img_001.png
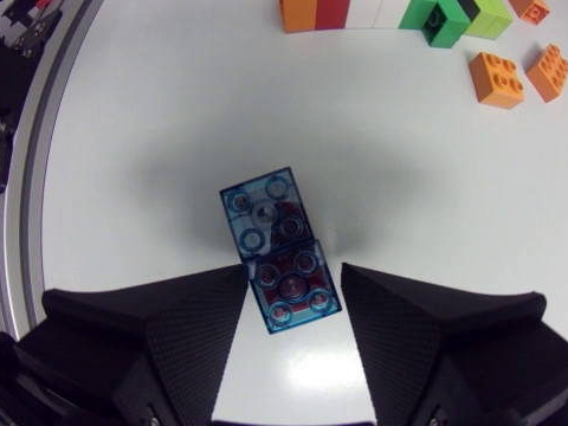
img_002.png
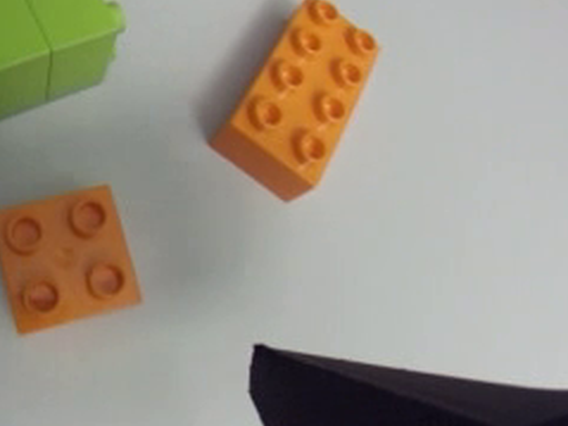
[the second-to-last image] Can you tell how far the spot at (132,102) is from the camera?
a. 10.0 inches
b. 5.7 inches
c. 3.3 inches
b.
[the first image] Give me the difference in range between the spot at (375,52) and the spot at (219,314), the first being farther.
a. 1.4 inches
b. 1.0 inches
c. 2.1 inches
a.
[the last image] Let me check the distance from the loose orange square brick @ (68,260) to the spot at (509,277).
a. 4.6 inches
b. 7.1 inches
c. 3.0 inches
b.
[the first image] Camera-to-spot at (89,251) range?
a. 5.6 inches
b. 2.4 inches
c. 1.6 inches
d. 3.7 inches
a.
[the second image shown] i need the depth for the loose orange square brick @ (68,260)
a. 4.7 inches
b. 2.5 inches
a.
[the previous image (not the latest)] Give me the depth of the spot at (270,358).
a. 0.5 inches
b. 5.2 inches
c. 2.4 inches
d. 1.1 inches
b.
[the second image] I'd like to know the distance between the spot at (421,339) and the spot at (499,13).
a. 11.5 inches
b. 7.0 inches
b.
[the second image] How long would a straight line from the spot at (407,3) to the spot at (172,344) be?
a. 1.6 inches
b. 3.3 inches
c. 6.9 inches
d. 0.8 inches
c.
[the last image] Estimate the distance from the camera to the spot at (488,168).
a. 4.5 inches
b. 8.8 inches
b.
